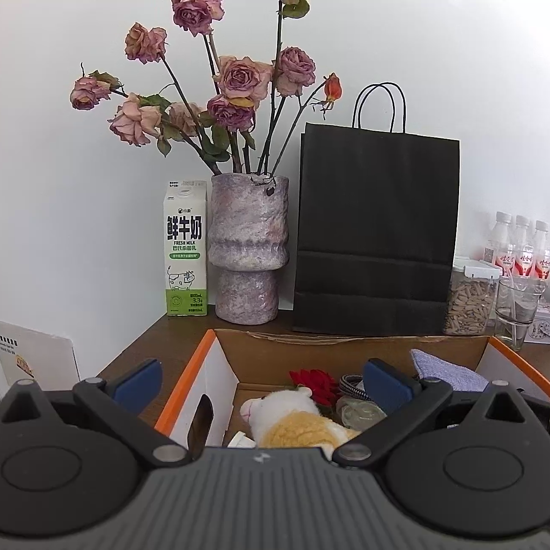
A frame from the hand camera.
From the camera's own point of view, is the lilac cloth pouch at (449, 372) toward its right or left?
right

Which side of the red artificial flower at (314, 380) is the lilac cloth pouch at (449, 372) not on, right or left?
left

